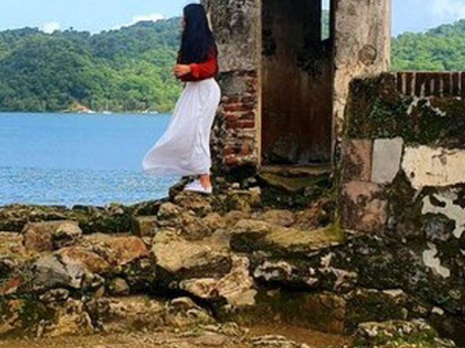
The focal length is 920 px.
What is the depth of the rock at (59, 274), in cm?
537.1
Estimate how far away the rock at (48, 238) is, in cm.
572.7
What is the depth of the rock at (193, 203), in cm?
644.5
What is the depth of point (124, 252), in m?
5.625
